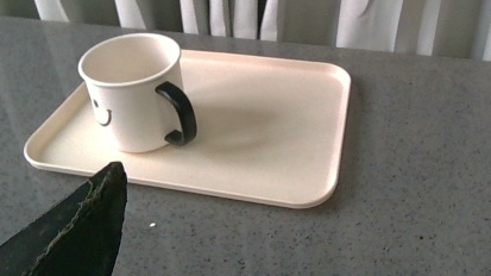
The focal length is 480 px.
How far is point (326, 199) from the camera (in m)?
0.41
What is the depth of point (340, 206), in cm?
40.4
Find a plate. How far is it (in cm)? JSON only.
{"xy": [274, 126], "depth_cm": 49.7}
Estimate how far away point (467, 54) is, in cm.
62.2
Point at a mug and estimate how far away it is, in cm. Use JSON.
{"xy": [132, 91], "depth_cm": 41.5}
